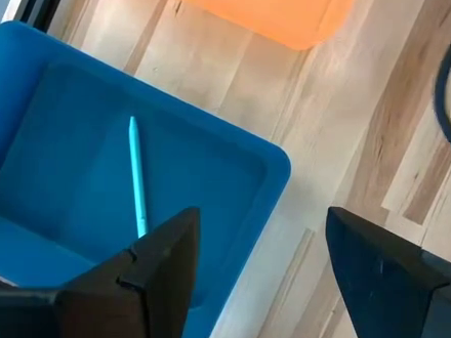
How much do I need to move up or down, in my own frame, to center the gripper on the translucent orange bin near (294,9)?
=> 3.5 in up.
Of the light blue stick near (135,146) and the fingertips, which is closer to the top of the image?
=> The light blue stick near (135,146).
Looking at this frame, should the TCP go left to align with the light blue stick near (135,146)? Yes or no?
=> Yes.
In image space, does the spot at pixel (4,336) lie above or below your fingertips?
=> Below.
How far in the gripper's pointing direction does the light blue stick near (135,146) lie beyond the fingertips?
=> Around 8.0 in.
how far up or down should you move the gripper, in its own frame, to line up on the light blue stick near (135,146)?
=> 1.4 in down.
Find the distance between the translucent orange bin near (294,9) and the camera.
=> Around 12.4 in.
